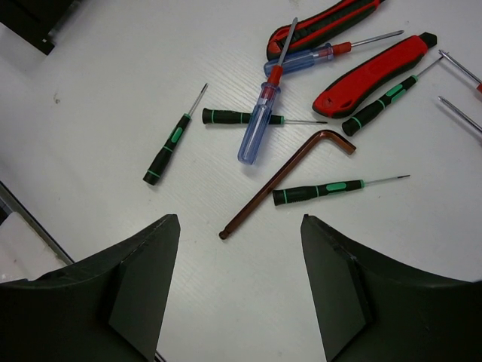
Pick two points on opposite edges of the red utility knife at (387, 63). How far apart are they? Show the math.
Real size ≈ 15.6 cm
Edges: (320, 114), (428, 33)
Size in the image = √((428 − 320)² + (114 − 33)²) = 135 px
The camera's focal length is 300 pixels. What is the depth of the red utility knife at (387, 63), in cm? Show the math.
Distance from the camera = focal length × real size ÷ size in the image = 300 × 15.6 ÷ 135 = 34.7 cm
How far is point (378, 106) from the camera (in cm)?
32.1
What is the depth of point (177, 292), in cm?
33.7
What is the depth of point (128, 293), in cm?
8.6
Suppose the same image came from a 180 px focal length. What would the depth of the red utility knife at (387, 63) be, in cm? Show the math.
Distance from the camera = focal length × real size ÷ size in the image = 180 × 15.6 ÷ 135 = 20.8 cm
